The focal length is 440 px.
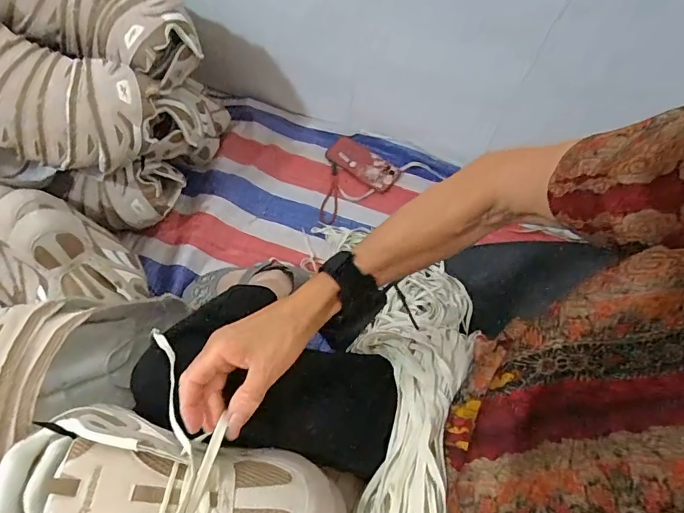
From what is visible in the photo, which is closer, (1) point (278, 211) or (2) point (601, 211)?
(2) point (601, 211)

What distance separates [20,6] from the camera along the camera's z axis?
0.661 m

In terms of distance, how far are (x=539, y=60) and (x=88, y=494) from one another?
84.3 cm

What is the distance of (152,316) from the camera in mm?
537

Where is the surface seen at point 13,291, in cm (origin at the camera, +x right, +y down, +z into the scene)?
(-50.3, 5.4, 63.7)

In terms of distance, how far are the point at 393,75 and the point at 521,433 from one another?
0.708 m

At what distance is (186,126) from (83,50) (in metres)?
0.209

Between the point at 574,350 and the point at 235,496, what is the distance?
26.6cm

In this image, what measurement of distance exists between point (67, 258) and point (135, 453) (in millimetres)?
405

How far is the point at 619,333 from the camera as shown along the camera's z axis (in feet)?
0.821

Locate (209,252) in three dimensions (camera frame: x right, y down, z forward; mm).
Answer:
(-250, -8, 803)

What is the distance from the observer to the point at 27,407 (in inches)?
13.63

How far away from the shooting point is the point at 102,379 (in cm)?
48.3

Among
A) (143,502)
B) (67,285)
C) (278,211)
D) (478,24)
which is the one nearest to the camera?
(143,502)

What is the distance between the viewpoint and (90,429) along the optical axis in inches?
12.63

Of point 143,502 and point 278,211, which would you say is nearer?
point 143,502

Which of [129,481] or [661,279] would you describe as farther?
[129,481]

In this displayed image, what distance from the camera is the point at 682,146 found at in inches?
9.13

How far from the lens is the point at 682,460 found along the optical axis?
8.01 inches

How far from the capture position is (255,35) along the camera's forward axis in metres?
0.801

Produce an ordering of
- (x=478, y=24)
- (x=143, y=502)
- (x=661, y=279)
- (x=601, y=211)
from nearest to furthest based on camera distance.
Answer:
(x=661, y=279), (x=601, y=211), (x=143, y=502), (x=478, y=24)

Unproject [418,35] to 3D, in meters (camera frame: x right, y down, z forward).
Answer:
(0.125, -0.365, 0.726)

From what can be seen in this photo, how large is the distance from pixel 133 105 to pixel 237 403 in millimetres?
499
